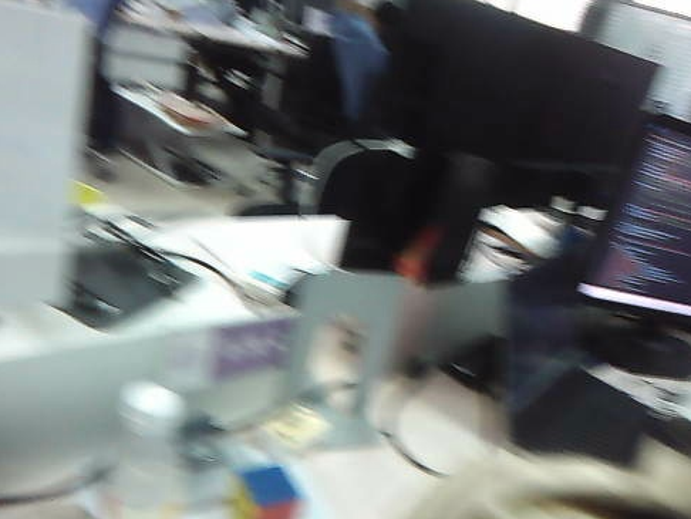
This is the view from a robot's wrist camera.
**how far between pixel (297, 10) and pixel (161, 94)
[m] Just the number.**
1.46

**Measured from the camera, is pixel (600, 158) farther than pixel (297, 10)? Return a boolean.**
False

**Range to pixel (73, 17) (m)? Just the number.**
0.64

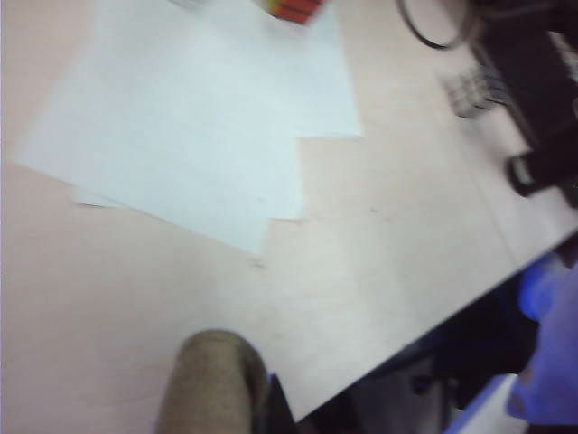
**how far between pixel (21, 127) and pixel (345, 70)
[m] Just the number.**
0.37

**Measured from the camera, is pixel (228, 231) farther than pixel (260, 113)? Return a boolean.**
False

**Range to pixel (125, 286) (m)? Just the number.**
0.31

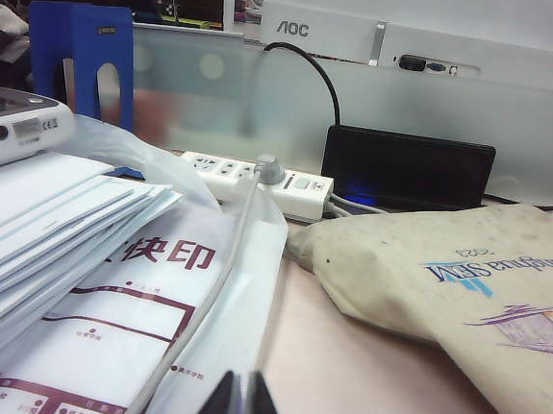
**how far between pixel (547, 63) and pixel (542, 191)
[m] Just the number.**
0.21

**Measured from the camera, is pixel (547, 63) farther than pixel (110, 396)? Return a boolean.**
True

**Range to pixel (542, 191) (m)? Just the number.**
0.64

